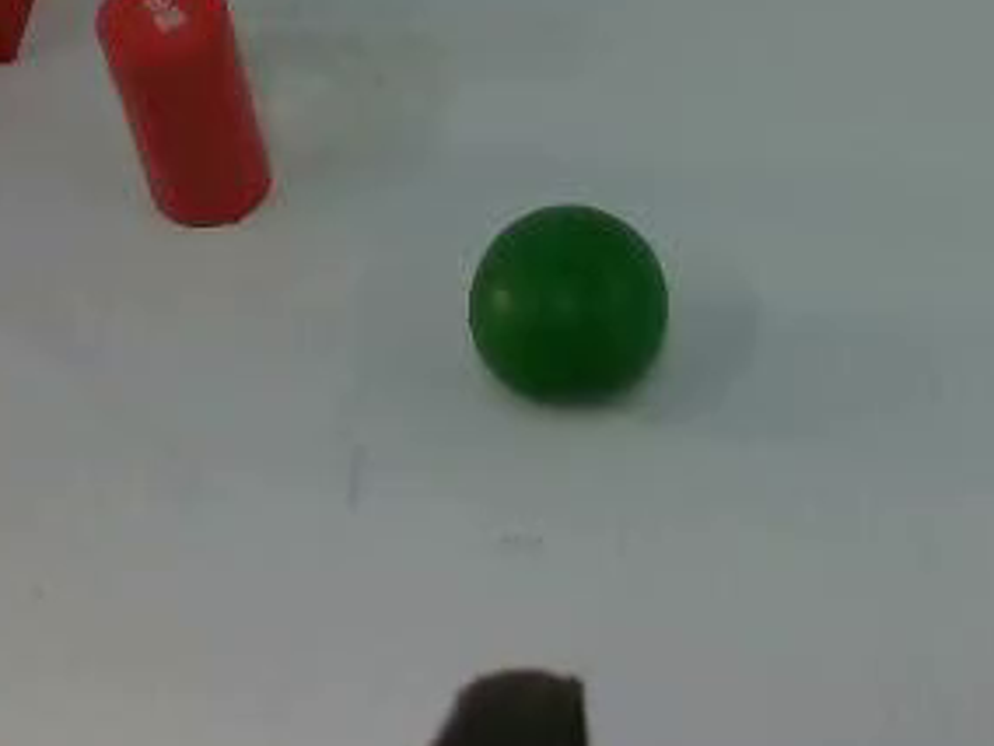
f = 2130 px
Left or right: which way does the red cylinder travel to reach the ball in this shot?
Right.
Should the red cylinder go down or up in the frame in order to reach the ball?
Down.
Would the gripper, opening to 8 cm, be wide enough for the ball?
Yes.
